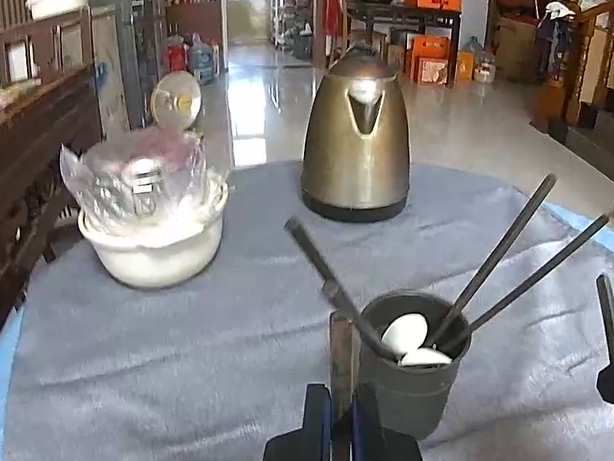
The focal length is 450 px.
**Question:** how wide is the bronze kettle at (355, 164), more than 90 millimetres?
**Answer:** yes

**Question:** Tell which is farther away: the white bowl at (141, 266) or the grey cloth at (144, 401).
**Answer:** the white bowl

